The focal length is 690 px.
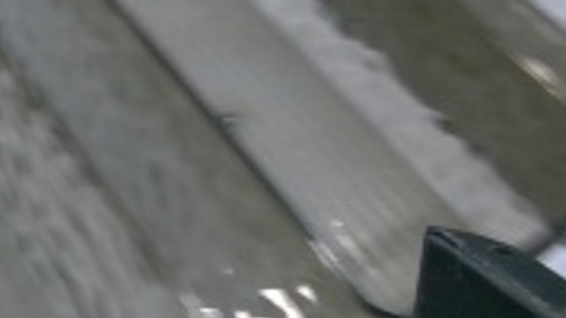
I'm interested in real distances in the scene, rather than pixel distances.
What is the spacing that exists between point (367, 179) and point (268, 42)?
0.319ft

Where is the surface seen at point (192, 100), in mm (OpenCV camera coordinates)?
(-29, -19, 219)

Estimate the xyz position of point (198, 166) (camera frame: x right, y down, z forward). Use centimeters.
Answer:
(-2.8, 0.3, 22.6)

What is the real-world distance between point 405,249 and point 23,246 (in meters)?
0.166

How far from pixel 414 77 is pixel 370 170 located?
4.7 cm

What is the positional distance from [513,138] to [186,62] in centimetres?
15.2

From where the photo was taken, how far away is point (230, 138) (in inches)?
8.35

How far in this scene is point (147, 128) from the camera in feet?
0.795

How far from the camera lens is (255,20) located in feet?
1.292

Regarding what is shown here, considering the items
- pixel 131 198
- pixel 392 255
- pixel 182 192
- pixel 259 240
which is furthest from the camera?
pixel 392 255

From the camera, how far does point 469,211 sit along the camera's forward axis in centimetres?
34.2

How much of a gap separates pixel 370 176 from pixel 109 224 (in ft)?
0.594

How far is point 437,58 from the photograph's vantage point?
0.334m

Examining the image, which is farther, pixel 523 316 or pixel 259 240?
pixel 259 240

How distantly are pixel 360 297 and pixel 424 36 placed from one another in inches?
6.97

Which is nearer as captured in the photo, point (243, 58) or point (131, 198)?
point (131, 198)

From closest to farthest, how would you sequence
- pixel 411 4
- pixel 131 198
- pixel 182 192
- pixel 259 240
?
1. pixel 259 240
2. pixel 182 192
3. pixel 131 198
4. pixel 411 4

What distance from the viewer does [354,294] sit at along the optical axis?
0.190m

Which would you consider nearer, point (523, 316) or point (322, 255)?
point (523, 316)

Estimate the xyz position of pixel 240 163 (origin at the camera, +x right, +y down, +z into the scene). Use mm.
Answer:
(-13, 2, 210)

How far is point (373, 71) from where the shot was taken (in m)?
0.361

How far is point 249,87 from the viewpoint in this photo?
13.95 inches

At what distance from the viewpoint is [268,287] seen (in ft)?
0.708
